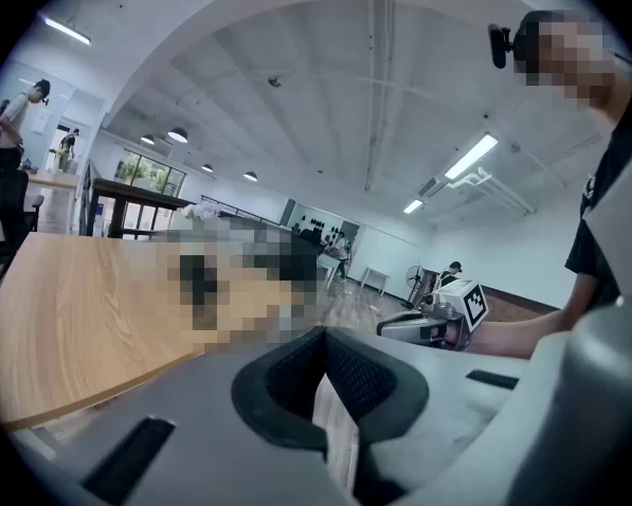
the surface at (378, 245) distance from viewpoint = 5.4m.
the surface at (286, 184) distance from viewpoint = 5.7m.
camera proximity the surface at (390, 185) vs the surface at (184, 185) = The surface at (390, 185).
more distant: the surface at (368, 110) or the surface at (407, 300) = The surface at (407, 300).
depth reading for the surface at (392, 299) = 5.0m.
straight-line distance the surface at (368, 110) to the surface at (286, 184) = 4.2m.
